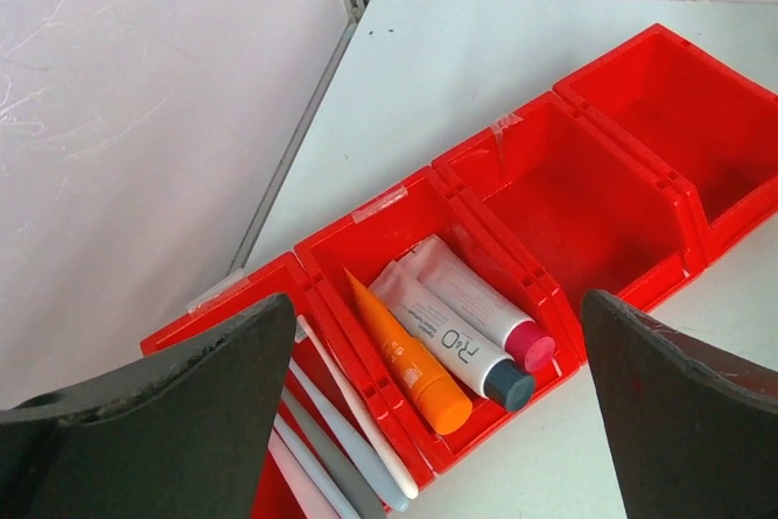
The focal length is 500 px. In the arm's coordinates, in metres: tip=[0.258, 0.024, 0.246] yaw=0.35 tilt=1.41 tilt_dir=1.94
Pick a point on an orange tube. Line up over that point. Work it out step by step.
Orange tube: at (432, 390)
Going straight down, the gripper lands at: (483, 431)
Gap right in the image ≈ -0.028 m
Gap up in the image ≈ 0.019 m
Image right, in the arm's axes = (cos(yaw), sin(yaw)) = (cos(0.35), sin(0.35)) = (0.939, 0.343)
Image up, in the arm's axes = (-sin(yaw), cos(yaw)) = (-0.343, 0.939)
Move = gap right · image right + gap up · image up = -0.028 · (0.939, 0.343) + 0.019 · (-0.343, 0.939) = (-0.033, 0.008) m
Goal = tip + move = (0.258, 0.024) + (-0.033, 0.008) = (0.225, 0.032) m
Length of the move = √((-0.033)² + 0.008²) = 0.034 m
Already lined up (within 0.02 m)? 0.034 ≥ 0.02, so no
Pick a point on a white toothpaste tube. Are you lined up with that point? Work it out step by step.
White toothpaste tube: at (472, 358)
Going straight down, the gripper lands at: (483, 431)
Gap right in the image ≈ -0.002 m
Gap up in the image ≈ 0.037 m
Image right, in the arm's axes = (cos(yaw), sin(yaw)) = (cos(0.35), sin(0.35)) = (0.939, 0.343)
Image up, in the arm's axes = (-sin(yaw), cos(yaw)) = (-0.343, 0.939)
Move = gap right · image right + gap up · image up = -0.002 · (0.939, 0.343) + 0.037 · (-0.343, 0.939) = (-0.015, 0.034) m
Goal = tip + move = (0.258, 0.024) + (-0.015, 0.034) = (0.243, 0.058) m
Length of the move = √((-0.015)² + 0.034²) = 0.037 m
Lined up (within 0.02 m)? 0.037 ≥ 0.02, so no
